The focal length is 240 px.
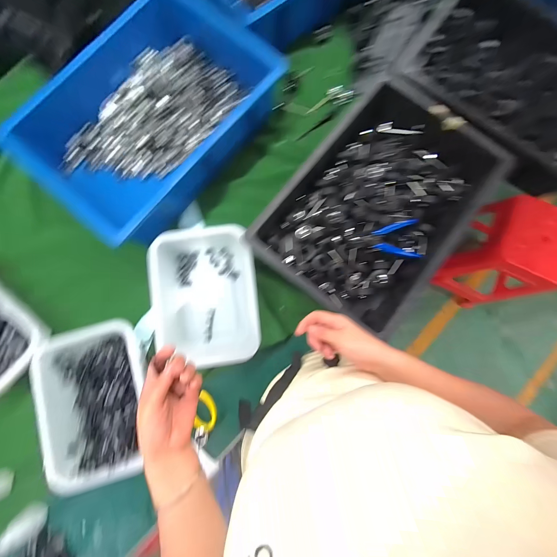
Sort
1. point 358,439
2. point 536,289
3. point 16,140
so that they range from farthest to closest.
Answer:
point 536,289 → point 16,140 → point 358,439

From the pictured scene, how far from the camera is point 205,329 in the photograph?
0.494 metres

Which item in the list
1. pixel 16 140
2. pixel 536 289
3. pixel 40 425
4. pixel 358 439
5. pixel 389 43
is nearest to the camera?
pixel 358 439

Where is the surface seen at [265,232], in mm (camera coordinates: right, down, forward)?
(-25, -88, 454)

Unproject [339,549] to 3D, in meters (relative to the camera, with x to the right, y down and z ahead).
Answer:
(0.050, 0.221, 0.196)

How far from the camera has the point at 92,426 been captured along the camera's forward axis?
44.4cm

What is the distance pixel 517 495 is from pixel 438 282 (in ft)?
4.329

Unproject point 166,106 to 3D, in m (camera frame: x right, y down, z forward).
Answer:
(-0.238, -0.366, 0.510)

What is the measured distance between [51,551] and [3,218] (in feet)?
2.168

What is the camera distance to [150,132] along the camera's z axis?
0.514 meters

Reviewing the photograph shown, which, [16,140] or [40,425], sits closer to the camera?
[40,425]

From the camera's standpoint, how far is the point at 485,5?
559 millimetres

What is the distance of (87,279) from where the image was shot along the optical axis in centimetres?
51.4

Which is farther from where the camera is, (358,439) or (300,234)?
(300,234)

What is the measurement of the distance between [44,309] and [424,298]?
4.908 ft

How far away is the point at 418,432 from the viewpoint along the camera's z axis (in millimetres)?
217

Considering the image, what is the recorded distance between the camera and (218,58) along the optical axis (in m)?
0.515

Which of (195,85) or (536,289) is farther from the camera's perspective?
(536,289)

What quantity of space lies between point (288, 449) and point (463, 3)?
100.9 cm

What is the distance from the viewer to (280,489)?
8.62 inches

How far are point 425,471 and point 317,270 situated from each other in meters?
0.336

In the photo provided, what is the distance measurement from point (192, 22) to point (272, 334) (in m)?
0.669

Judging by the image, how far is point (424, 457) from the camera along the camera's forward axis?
208 millimetres
